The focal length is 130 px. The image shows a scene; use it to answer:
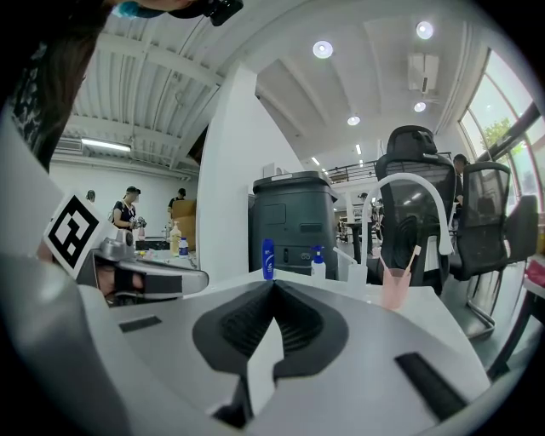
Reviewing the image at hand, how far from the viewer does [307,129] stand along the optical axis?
17.494 feet

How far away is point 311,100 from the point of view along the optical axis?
12.579 ft

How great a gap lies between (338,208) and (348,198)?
63.7 cm

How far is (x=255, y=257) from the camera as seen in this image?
84.6 centimetres

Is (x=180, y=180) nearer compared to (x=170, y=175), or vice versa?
(x=170, y=175)

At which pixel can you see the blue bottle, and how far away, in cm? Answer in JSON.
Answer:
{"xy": [268, 260], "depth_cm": 54.8}

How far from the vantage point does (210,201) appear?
687 millimetres

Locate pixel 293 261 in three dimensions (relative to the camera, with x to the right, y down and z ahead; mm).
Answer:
(110, 253, 720)

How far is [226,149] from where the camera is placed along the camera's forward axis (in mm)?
714

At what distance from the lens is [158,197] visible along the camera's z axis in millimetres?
3076

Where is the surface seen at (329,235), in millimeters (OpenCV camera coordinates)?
(316, 103, 694)

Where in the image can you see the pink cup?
(396, 285)

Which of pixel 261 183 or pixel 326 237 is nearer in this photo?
pixel 326 237

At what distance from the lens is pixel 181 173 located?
3242 millimetres

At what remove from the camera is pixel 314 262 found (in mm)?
397

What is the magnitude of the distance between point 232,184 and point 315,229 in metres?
0.559

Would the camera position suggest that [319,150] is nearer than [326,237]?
No

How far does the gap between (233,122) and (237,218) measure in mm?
672

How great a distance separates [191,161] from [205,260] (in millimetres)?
3098
